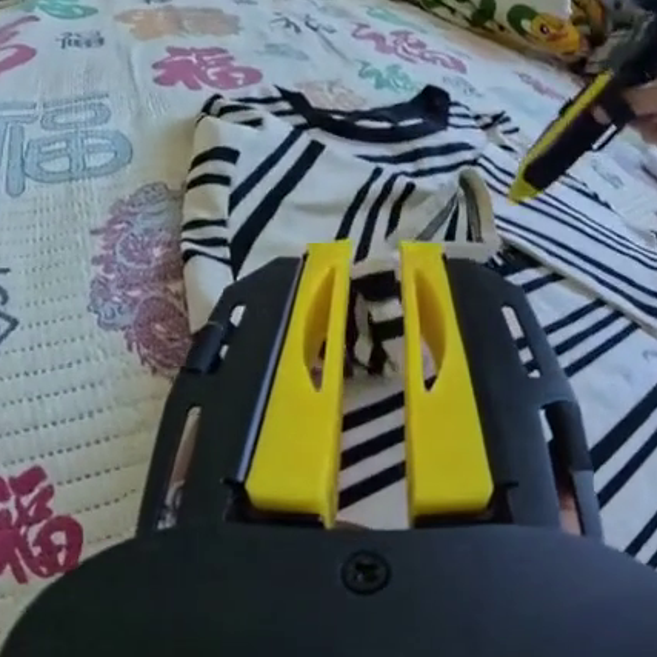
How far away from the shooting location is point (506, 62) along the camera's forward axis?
2.967 feet

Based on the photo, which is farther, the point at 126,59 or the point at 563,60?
the point at 563,60

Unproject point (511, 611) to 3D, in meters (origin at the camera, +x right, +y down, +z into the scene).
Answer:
(0.022, 0.038, 0.047)

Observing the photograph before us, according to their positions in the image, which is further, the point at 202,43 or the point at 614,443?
the point at 202,43

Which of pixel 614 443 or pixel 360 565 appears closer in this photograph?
pixel 360 565

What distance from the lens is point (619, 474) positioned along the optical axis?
0.867ft

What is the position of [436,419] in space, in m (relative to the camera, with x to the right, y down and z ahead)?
(0.019, 0.017, 0.076)

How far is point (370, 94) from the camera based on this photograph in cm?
52.9

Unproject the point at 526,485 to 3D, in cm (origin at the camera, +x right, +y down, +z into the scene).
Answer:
(3.2, 2.7, 6.5)

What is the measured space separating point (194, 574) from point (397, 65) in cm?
75.8

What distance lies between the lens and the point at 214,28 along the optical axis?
0.59m

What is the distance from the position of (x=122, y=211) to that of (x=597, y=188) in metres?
0.62

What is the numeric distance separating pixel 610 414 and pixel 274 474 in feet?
1.05

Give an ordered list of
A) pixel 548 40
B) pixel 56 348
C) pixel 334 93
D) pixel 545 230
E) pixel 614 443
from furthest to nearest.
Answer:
pixel 548 40
pixel 334 93
pixel 545 230
pixel 614 443
pixel 56 348

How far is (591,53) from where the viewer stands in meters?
1.08

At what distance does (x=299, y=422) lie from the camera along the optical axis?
7.9cm

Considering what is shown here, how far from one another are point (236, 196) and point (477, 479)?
0.30 metres

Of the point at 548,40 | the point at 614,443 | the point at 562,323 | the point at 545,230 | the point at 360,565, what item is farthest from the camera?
the point at 548,40

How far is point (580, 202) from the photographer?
1.500 feet

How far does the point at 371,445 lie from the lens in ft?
0.82

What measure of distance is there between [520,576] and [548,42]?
148.5 cm

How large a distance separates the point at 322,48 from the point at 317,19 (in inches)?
7.28

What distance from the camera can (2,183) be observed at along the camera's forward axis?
11.64 inches
